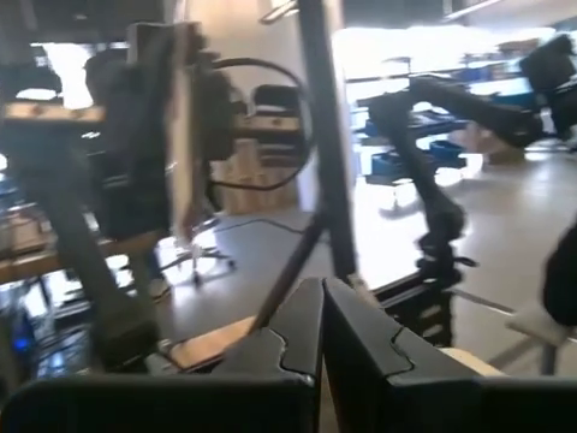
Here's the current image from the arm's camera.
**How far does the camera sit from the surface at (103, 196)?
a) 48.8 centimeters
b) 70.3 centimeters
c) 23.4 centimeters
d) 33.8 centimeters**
d) 33.8 centimeters

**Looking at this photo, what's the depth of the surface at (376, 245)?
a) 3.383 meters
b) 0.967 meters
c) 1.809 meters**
a) 3.383 meters

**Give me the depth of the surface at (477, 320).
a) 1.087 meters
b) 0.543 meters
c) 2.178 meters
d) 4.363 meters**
c) 2.178 meters

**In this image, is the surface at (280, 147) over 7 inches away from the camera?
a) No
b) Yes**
b) Yes

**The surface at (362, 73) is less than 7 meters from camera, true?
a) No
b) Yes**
b) Yes

